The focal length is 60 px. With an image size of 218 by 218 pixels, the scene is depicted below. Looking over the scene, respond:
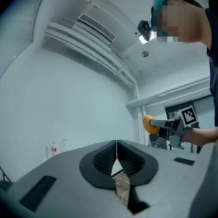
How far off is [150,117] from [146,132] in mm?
1833

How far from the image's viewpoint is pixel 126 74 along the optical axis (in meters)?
1.797

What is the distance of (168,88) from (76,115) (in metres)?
2.204

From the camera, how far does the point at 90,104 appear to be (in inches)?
52.69

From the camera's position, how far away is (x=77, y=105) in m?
1.159

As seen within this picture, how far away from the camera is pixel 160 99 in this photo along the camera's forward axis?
1.715 m

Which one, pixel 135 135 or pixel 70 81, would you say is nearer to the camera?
pixel 70 81

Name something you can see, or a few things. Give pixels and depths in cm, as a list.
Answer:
- potato [147, 123]: 26.4 cm

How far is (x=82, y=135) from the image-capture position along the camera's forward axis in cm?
107.7

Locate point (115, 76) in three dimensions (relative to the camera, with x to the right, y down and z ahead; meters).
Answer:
(0.232, -1.236, 2.264)

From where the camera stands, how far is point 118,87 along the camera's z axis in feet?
7.289

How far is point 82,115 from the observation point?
1169 millimetres

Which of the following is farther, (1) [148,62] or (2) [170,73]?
(1) [148,62]

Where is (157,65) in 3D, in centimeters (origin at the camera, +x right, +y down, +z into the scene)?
(179.8, -168.9, 175.8)

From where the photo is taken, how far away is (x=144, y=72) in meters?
2.198

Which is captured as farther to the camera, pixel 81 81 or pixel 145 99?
pixel 145 99

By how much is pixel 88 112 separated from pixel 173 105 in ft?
8.066

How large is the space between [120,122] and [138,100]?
2.924ft
